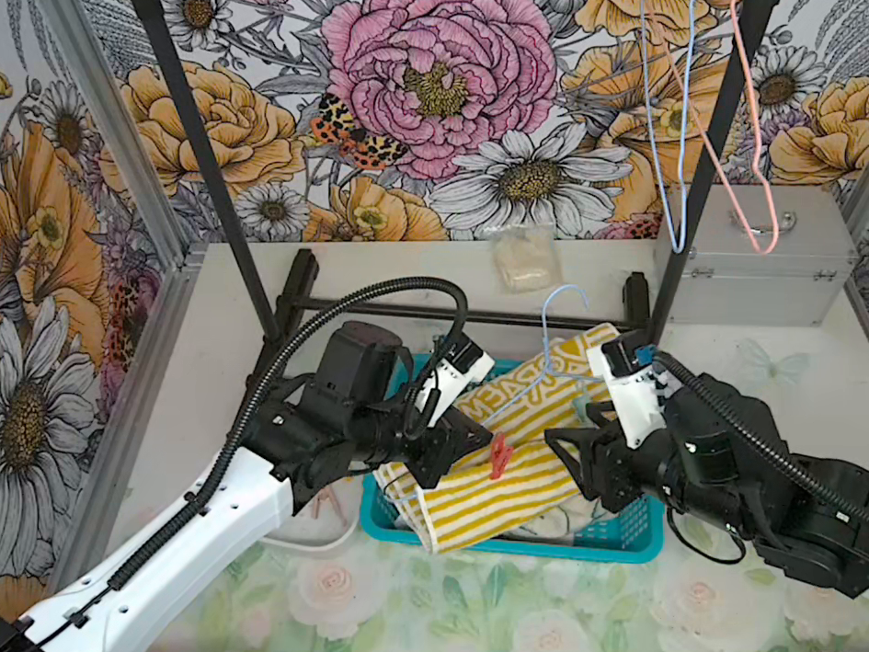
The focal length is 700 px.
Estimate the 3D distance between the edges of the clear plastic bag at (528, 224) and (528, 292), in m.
0.136
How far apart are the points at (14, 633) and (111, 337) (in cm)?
73.8
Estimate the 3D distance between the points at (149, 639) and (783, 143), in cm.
107.8
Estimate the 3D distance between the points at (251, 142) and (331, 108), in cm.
15.0
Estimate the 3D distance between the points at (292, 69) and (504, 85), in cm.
30.9
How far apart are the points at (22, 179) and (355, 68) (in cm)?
45.2
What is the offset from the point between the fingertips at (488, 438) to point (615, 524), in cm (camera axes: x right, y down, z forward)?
16.5, 13.8, 14.4
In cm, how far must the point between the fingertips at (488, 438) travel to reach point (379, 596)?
26.5
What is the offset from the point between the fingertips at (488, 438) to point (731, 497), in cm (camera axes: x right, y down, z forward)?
17.8, 0.0, -24.0
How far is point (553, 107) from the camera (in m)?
1.065
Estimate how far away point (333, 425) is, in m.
0.600
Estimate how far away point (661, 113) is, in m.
1.072
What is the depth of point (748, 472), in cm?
48.8
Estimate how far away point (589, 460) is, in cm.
59.4
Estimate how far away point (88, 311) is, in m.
1.010
